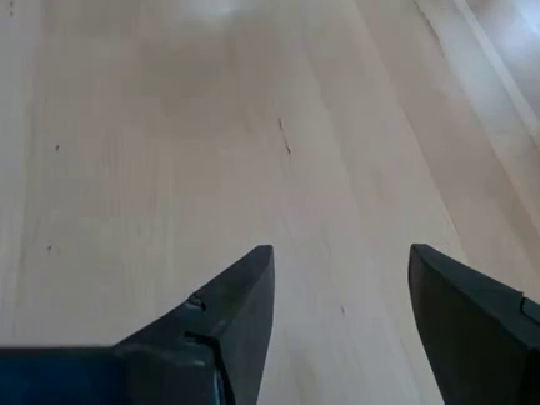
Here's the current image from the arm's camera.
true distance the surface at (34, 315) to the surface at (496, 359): 15.3 cm
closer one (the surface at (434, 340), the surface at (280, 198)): the surface at (434, 340)
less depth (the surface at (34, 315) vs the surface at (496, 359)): the surface at (496, 359)
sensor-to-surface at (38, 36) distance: 21.8 cm
